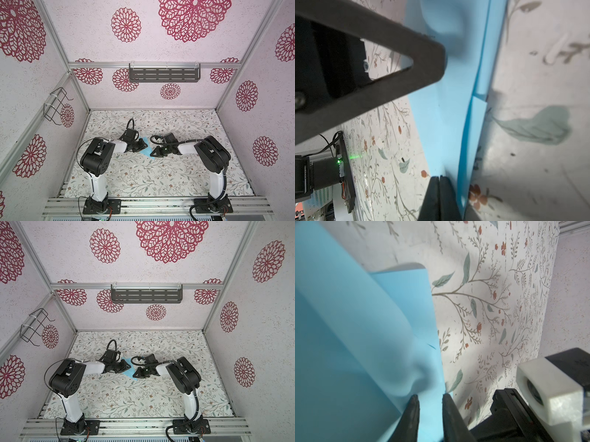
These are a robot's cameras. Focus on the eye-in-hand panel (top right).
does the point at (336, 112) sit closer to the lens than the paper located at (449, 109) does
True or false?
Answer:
true
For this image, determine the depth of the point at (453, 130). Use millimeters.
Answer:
about 89 mm
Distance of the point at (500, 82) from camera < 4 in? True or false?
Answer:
true
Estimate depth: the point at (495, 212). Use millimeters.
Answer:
about 75 mm
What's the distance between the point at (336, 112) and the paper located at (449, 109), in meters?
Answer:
about 0.06 m
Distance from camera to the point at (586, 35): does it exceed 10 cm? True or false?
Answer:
false
